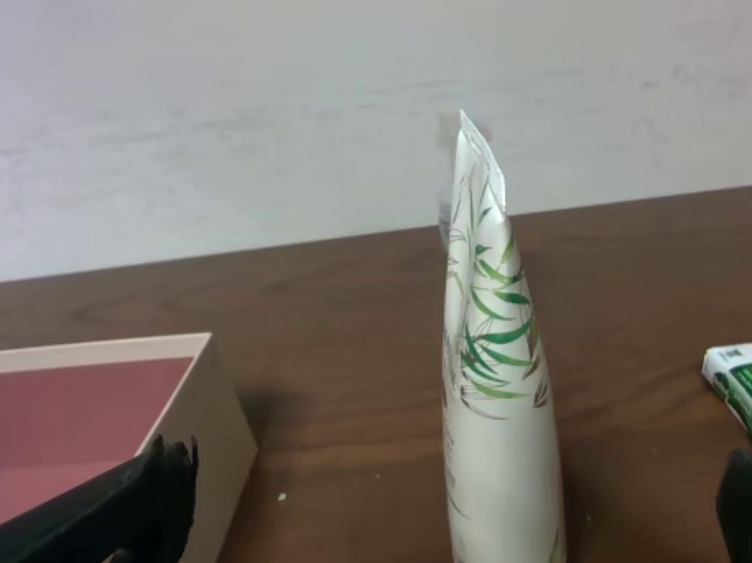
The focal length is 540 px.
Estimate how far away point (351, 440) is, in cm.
33.8
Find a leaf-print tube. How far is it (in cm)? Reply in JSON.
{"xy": [501, 435], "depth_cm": 17.6}
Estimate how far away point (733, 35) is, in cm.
52.7
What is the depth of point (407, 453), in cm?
32.4
